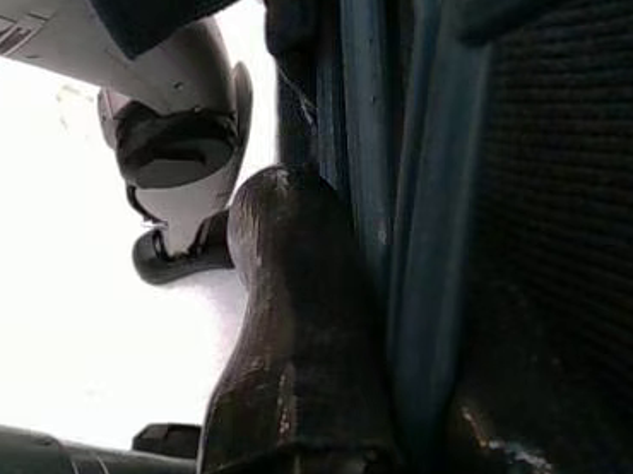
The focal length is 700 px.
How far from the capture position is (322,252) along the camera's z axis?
7.5 centimetres

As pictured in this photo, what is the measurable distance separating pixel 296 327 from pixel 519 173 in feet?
0.106

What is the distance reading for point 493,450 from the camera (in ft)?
0.182

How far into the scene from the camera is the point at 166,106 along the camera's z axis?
383mm

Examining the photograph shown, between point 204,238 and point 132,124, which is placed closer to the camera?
point 132,124

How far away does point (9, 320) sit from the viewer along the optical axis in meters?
0.715

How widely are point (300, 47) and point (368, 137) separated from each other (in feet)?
0.105

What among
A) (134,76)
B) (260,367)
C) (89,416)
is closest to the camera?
(260,367)

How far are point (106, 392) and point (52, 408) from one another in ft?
0.197

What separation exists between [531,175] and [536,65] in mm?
12

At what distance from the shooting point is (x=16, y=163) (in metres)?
0.774

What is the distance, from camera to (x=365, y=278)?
2.90 inches

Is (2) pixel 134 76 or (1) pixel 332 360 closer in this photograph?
(1) pixel 332 360

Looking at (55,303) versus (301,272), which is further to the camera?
(55,303)

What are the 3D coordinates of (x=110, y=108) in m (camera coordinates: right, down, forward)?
(-0.124, -0.077, 0.401)

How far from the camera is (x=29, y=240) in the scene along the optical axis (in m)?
0.742

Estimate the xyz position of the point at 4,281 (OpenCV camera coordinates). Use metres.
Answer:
(-0.345, 0.050, 0.730)

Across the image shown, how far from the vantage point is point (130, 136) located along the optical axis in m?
0.398

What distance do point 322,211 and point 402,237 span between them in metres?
0.022

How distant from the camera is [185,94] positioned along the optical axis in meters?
0.379

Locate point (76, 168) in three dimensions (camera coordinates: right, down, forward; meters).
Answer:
(-0.276, -0.079, 0.763)

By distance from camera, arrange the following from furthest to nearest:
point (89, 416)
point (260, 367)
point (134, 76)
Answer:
point (89, 416) > point (134, 76) > point (260, 367)

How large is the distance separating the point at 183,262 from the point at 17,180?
0.792 feet
